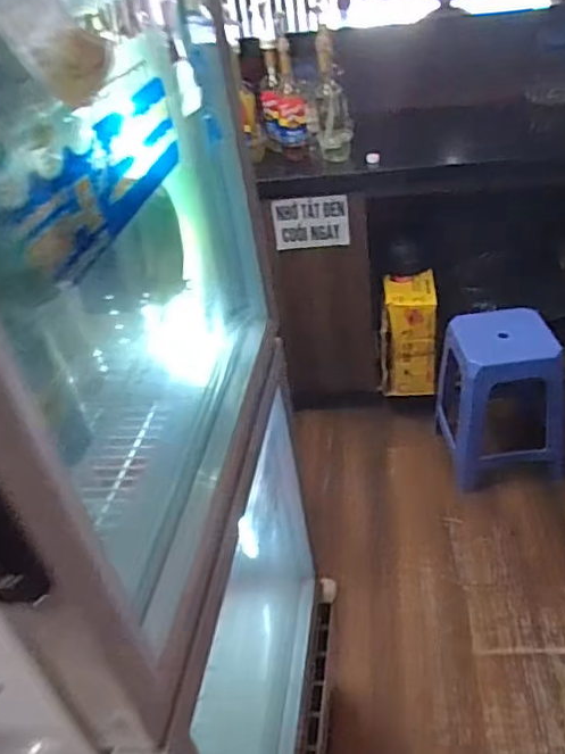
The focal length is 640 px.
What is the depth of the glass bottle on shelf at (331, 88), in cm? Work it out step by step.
Endpoints: (326, 27), (333, 163)
Real size ≈ 38.4 cm
Size in pixels = sqrt((333 - 326)^2 + (163 - 27)^2) = 136 px
Distance = focal length * real size / size in pixels = 640 * 38.4 / 136 = 180.7 cm
